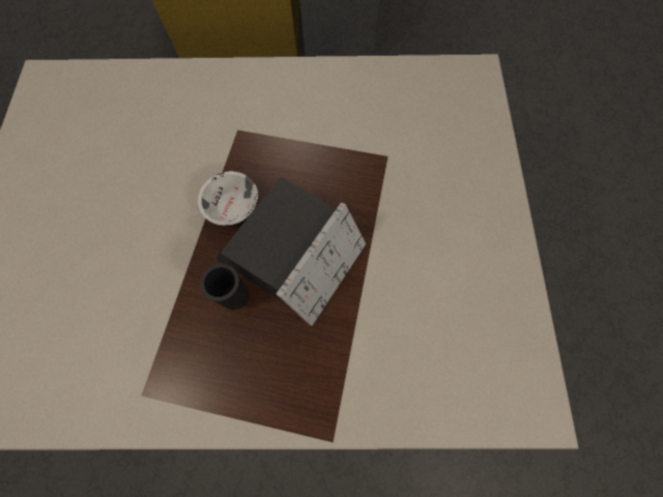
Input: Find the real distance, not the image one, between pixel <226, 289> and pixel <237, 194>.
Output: 5.9 inches
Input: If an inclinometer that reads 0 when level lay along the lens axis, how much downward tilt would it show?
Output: 70 deg
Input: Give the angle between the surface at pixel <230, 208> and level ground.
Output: 0 deg
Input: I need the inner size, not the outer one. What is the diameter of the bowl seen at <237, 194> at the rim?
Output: 3.1 inches
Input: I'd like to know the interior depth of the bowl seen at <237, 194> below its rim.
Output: 0.9 inches
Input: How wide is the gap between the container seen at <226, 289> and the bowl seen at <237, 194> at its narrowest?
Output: 3.0 inches
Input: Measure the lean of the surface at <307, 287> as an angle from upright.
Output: 23 deg
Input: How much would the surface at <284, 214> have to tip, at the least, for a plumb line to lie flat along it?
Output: 90 deg
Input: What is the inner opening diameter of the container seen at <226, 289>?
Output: 1.5 inches
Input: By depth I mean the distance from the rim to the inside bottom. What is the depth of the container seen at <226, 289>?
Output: 2.8 inches
